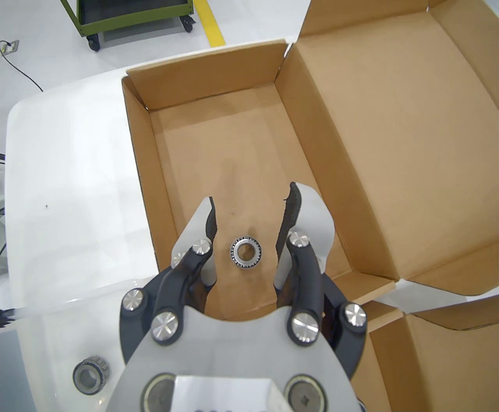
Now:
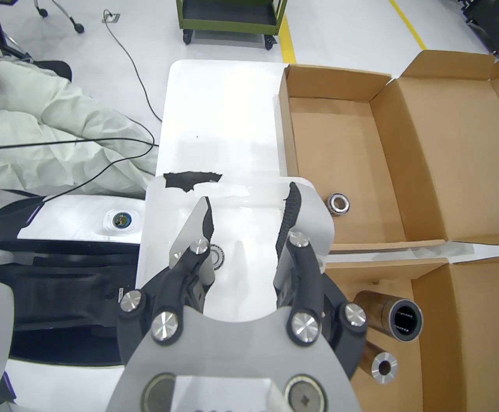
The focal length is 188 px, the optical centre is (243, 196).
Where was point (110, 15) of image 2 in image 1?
[8, 44]
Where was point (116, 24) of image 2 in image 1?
[16, 52]
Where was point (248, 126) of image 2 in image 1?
[110, 169]
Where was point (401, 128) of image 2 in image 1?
[314, 116]
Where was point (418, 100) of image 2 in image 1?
[330, 67]
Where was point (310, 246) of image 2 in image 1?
on the gripper
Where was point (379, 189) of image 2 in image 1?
hidden
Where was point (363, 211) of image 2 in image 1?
hidden
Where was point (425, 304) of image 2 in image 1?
[385, 358]
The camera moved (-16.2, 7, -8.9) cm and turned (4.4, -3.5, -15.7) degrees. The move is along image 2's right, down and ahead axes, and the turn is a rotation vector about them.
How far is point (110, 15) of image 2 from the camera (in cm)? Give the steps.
Match in image 1: (8, 44)
Lens distortion: too large to triangulate
Depth by eye ≈ 127.2 cm
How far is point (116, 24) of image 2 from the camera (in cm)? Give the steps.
Match in image 1: (16, 52)
Lens distortion: too large to triangulate
Depth by eye ≈ 124.1 cm
